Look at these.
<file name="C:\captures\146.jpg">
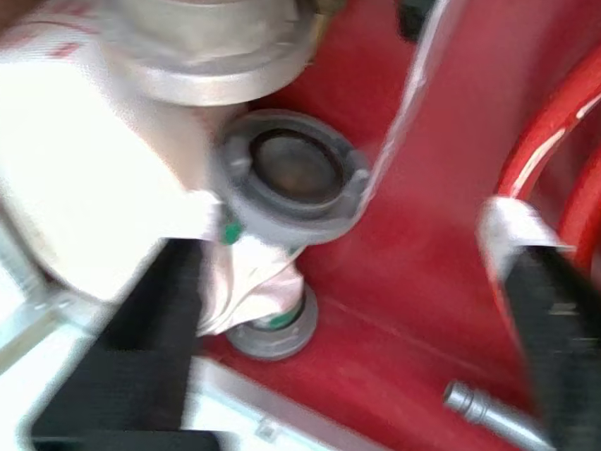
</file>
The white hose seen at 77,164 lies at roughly 29 centimeters from the camera.
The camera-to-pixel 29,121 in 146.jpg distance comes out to 27 centimeters.
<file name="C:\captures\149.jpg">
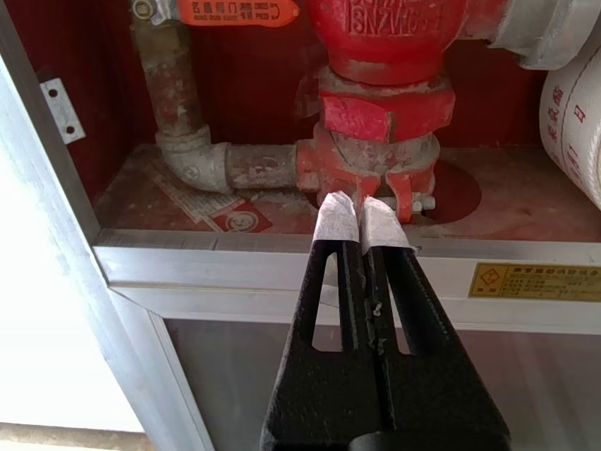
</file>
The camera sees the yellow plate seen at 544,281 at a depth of 30 centimeters.
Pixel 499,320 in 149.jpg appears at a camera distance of 32 centimeters.
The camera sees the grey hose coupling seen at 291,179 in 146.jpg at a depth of 30 centimeters.
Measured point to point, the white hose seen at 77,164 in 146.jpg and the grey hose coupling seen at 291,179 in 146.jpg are 13 centimeters apart.
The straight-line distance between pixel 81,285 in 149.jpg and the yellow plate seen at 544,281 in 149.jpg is 33 centimeters.
